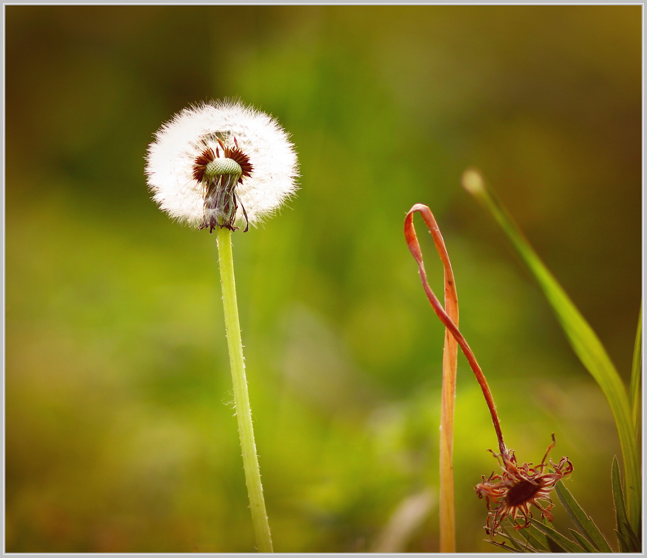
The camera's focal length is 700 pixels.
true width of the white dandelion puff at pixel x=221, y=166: 4.4 cm
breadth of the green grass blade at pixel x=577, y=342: 0.7 cm
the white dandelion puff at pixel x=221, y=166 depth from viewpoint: 19.3 cm
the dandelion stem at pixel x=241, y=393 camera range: 17.9 cm
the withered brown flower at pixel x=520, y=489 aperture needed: 2.5 cm
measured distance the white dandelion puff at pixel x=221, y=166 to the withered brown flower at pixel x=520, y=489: 11.7 cm
